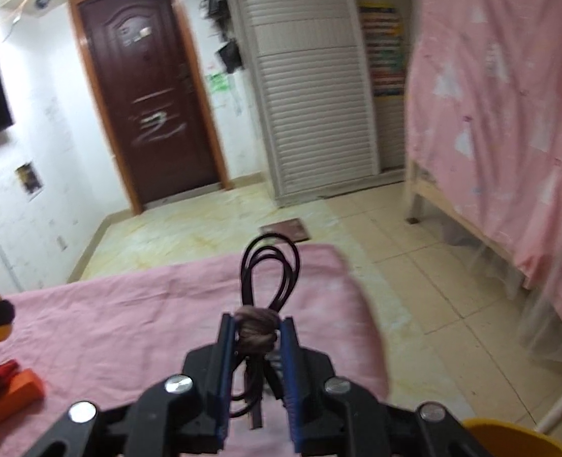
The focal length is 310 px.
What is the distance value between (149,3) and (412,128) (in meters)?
2.208

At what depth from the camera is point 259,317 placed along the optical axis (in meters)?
0.120

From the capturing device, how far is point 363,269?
146.8cm

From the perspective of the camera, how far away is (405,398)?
0.855 metres

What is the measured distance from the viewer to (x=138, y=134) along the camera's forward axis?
92.22 inches

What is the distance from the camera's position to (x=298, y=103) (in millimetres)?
1861

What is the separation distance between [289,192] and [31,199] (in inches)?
67.00

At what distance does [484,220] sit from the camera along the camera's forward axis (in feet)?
3.618

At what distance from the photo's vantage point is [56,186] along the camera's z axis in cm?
176.6

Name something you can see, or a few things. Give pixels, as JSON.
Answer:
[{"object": "tied black cable", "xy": [269, 263]}]

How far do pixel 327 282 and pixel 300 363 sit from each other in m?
0.211

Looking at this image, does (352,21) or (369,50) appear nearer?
(352,21)

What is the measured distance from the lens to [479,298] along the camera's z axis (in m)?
1.149

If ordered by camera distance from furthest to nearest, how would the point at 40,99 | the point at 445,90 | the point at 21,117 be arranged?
the point at 40,99, the point at 21,117, the point at 445,90

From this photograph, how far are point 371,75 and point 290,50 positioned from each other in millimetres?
585

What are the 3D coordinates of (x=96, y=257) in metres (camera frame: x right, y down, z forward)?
(-1.365, 0.200, 2.035)

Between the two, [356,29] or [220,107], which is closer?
[356,29]

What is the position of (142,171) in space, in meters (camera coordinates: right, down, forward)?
(-1.176, -0.507, 2.476)
